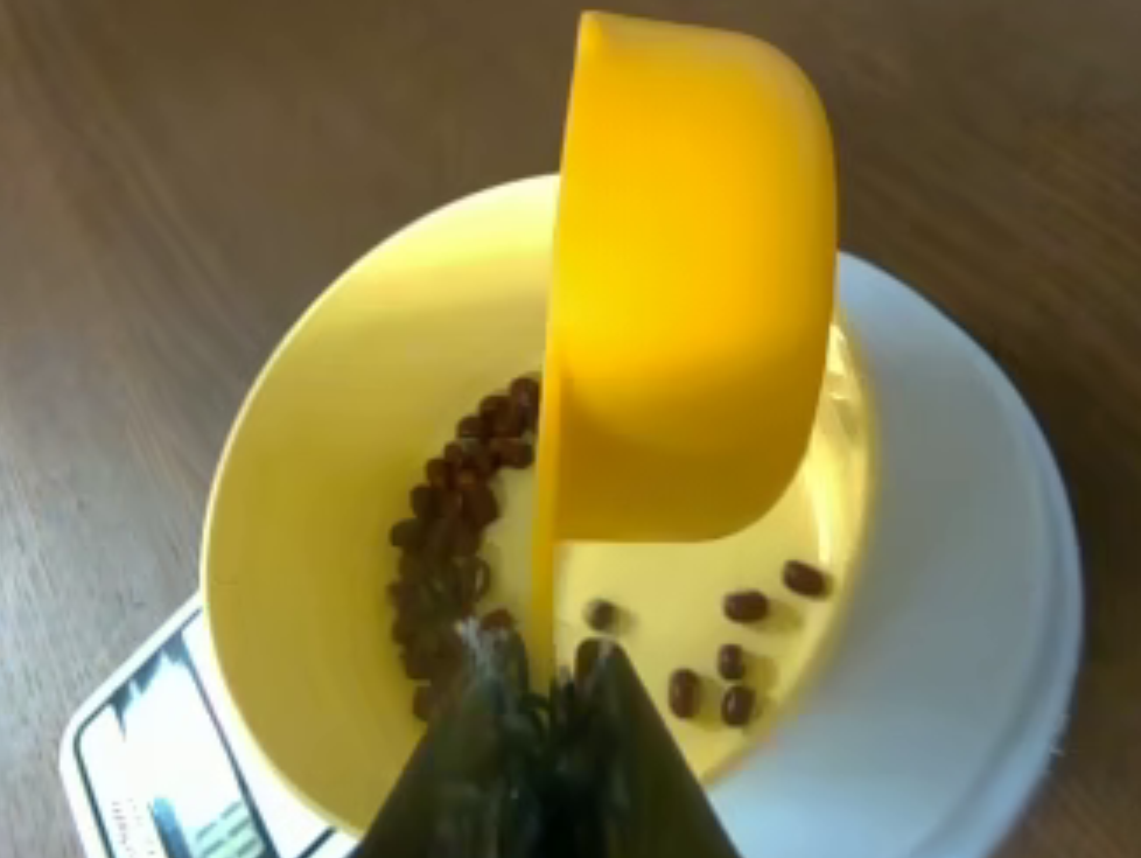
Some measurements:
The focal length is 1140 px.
Given that the scoop near 694,250 won't move, must the bowl near 414,337 go left or right to reach it?
Answer: Right
Quick one: in the image, is the scoop near 694,250 down or up from the scale near 873,800?
Answer: Up
To get to the scale near 873,800, must the bowl near 414,337 move right or left in the picture?
Answer: Right
does moving the scoop near 694,250 to the bowl near 414,337 mean bringing it closer to the camera or farther from the camera?
Answer: Farther
can you tell me if the bowl near 414,337 is down or up from the scale near 873,800 in the picture?
Answer: Up
Depth check: is the scoop near 694,250 closer to or farther from the camera than the scale near 873,800 is? Answer closer or farther.
Answer: Closer
